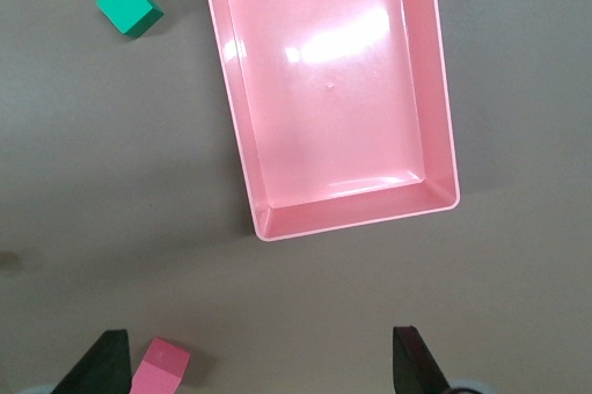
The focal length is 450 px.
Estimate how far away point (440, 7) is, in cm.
57.1
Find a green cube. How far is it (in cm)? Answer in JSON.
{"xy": [128, 6], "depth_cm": 52.6}
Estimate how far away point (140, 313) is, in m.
0.656
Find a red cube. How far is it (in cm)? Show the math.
Position in the image: (158, 373)
Edge pixels: (139, 365), (180, 384)
Apparent size = sqrt((180 - 139)**2 + (384 - 365)**2) = 45 px
Real size ~ 6.2 cm
Distance from the camera = focal length * real size / apparent size = 450 * 6.2 / 45 = 62.0 cm
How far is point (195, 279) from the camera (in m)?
0.645
